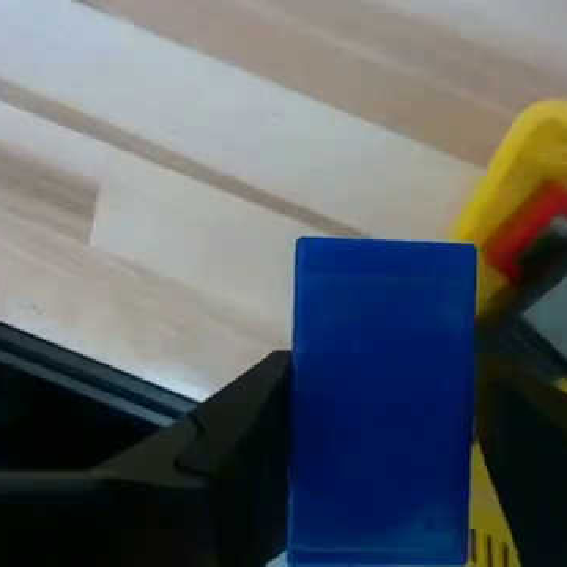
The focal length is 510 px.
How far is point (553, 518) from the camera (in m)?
0.074
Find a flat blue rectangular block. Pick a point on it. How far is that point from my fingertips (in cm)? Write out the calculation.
Where the fingertips would meet: at (386, 373), depth ≈ 10.9 cm
Flat blue rectangular block: at (381, 392), depth ≈ 9.2 cm
Ahead = object depth - fingertip depth = 9.2 - 10.9 = -1.7 cm
Right of the fingertips ≈ -0.2 cm
Down from the fingertips ≈ 0.1 cm
Straight-line distance = √(ahead² + right² + down²) = √((-1.7)² + (-0.2)² + 0.1²) = 1.7 cm
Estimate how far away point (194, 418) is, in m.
0.074
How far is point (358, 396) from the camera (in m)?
0.092
